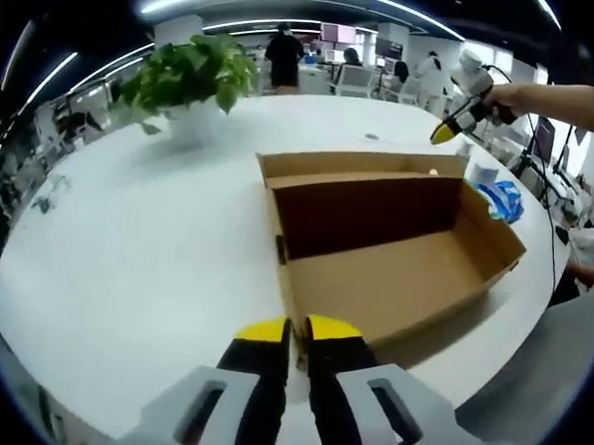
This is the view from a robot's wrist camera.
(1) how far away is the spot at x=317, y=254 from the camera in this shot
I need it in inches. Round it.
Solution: 10 inches
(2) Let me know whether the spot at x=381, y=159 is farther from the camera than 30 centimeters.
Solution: yep
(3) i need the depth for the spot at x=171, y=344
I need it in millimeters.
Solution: 165 millimeters
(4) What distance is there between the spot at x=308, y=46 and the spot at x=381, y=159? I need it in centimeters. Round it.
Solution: 547 centimeters
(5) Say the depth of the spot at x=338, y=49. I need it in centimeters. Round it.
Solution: 247 centimeters
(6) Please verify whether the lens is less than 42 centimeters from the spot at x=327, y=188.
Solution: yep
